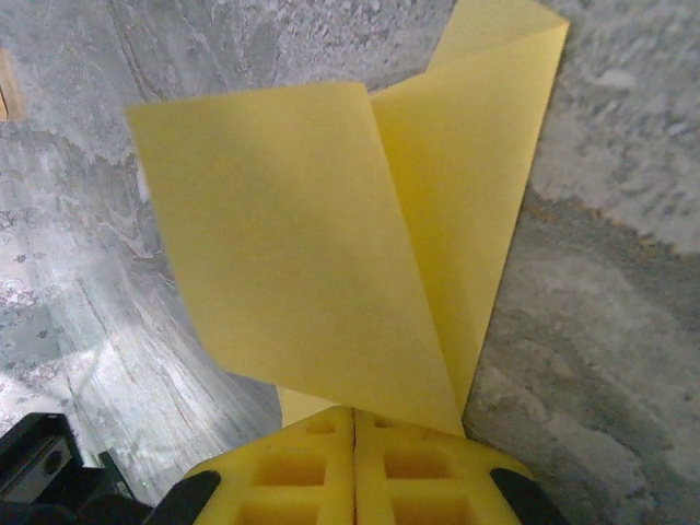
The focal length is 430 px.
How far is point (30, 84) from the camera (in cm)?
29.1
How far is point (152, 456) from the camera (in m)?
0.295
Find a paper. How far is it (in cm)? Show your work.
Position in the image: (336, 219)
Opposite edges: (348, 82), (462, 431)
Size in pixels = √((462 - 348)² + (431 - 82)²) = 367 px
True size ≈ 6.0 cm
Depth = focal length × true size / size in pixels = 430 × 6.0 / 367 = 7.0 cm
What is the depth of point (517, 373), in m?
0.063
